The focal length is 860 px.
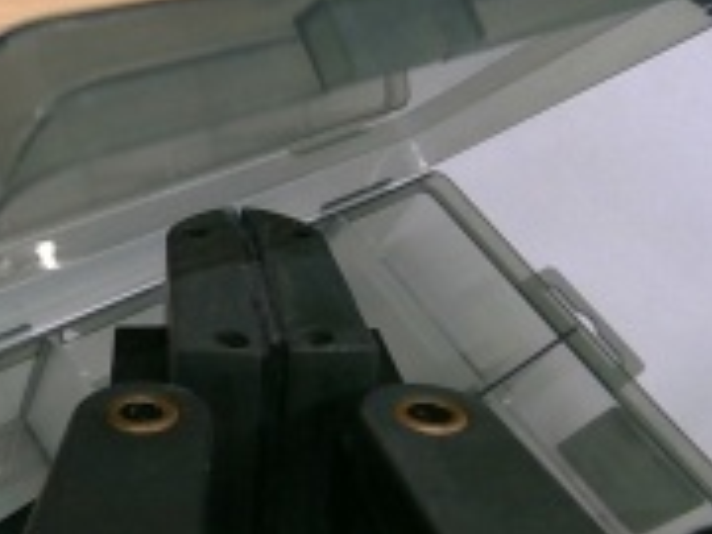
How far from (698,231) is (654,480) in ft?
0.584

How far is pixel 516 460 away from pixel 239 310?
0.033m

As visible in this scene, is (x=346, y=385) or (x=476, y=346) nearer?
(x=346, y=385)

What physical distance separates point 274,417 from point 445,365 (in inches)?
6.22

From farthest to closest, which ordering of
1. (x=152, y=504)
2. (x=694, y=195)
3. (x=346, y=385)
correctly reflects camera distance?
(x=694, y=195) → (x=346, y=385) → (x=152, y=504)

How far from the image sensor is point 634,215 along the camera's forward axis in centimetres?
40.1

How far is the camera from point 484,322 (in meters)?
0.286

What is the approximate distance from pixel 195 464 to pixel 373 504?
1.6 cm

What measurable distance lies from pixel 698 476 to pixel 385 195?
0.385 feet

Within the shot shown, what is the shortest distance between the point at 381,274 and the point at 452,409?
0.565ft

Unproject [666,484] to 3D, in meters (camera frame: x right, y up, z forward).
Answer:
(0.086, -0.062, 0.264)

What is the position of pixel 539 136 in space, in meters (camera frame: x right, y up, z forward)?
(0.079, 0.058, 0.406)

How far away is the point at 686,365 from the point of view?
0.352 metres

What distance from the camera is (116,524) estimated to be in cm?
6.0

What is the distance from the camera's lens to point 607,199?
1.306 feet

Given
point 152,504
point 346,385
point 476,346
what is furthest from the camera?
point 476,346

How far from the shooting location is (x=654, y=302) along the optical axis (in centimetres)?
36.9

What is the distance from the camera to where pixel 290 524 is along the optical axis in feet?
0.292

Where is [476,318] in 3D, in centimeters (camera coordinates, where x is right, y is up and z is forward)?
(3.7, -1.7, 28.7)

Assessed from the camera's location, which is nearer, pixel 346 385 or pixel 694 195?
pixel 346 385

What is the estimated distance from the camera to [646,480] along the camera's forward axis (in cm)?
26.8

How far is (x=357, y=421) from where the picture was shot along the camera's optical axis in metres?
0.077
